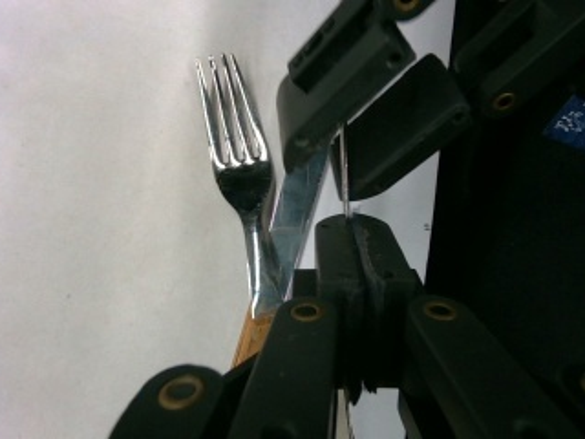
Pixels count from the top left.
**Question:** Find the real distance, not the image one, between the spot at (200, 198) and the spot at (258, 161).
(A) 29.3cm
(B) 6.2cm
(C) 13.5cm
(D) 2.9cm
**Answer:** (D)

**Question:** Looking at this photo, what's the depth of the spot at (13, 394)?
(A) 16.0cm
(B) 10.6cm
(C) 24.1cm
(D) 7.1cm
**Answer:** (A)

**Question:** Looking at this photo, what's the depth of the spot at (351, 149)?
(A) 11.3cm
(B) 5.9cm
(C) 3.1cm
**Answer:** (A)

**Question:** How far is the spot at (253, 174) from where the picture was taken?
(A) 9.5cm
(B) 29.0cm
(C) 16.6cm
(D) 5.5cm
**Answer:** (C)

